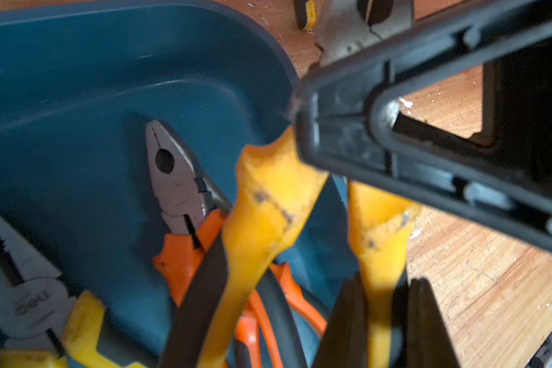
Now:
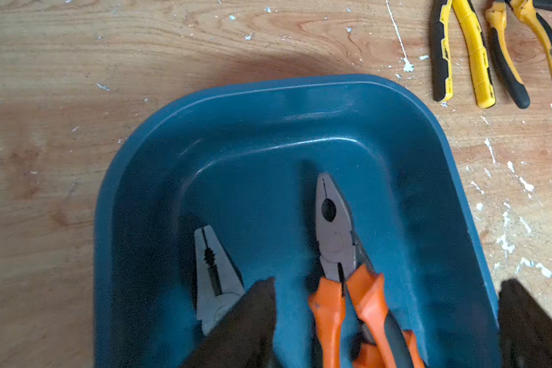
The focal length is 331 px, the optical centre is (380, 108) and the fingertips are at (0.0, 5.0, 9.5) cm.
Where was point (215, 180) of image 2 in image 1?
out of view
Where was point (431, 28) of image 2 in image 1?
out of view
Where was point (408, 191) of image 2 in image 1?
[269, 127]
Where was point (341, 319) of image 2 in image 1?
[195, 271]
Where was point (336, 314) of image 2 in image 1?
[188, 268]
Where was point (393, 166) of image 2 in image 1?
[249, 103]
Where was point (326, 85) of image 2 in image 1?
[120, 11]
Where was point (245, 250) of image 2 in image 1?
[59, 227]
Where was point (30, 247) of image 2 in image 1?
out of view
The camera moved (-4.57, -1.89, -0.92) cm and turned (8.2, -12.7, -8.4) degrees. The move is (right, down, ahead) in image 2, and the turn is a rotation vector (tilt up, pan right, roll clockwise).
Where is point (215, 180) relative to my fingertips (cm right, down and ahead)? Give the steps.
Match in image 1: out of view, so can't triangulate
Estimated depth ≈ 19.7 cm
Right of the camera ≈ -9.9 cm
Down from the camera ≈ 4.0 cm
From the fingertips = (right, down, depth) - fingertips = (-9.9, 4.0, 19.7) - (0.0, 5.0, 9.5) = (-9.9, -1.0, 10.2) cm
Between the fingers? no
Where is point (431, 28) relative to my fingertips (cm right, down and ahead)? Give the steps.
Match in image 1: out of view, so can't triangulate
Estimated depth ≈ 30.3 cm
Right of the camera ≈ 4.6 cm
Down from the camera ≈ -6.9 cm
From the fingertips = (right, down, depth) - fingertips = (4.6, -6.9, 30.3) - (0.0, 5.0, 9.5) = (4.6, -11.9, 20.8) cm
Between the fingers? no
